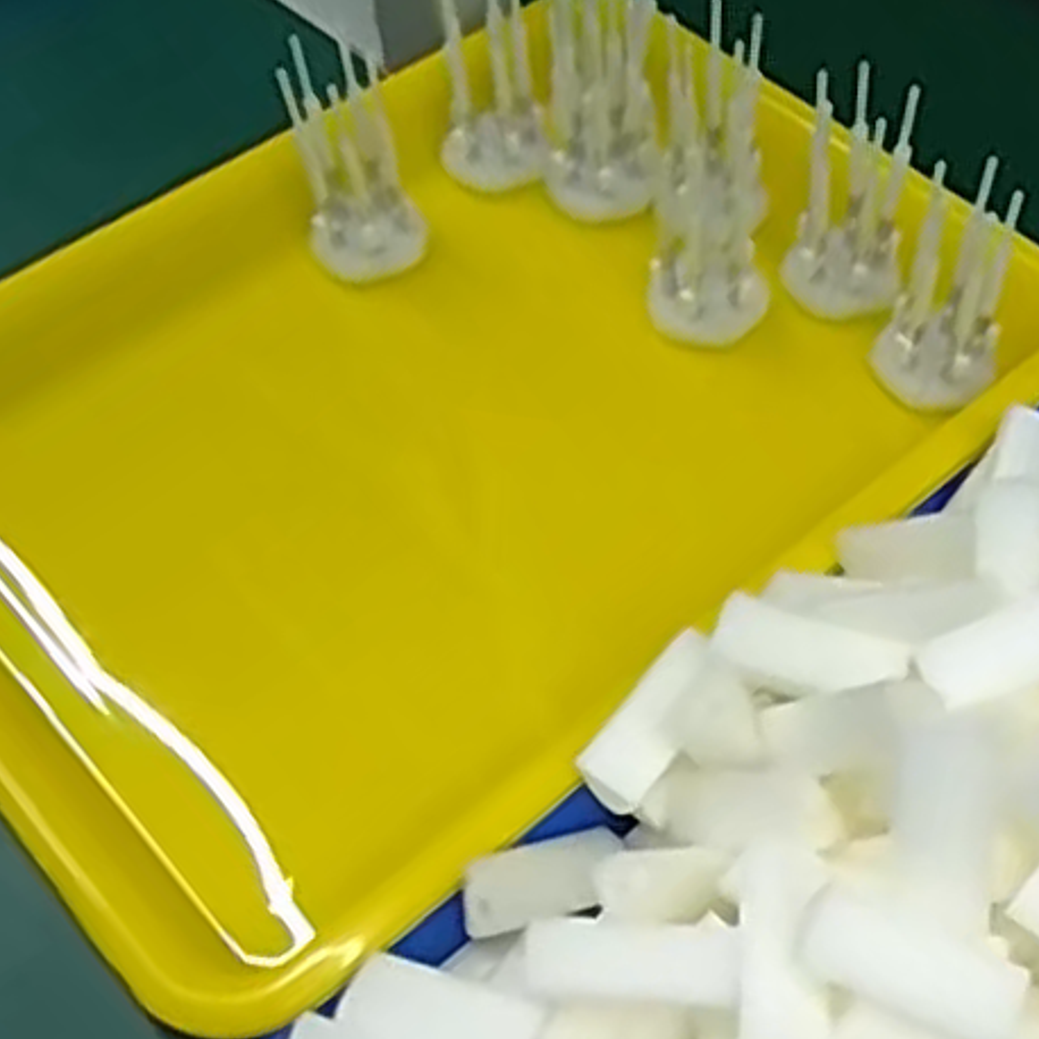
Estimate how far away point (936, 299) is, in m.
0.409
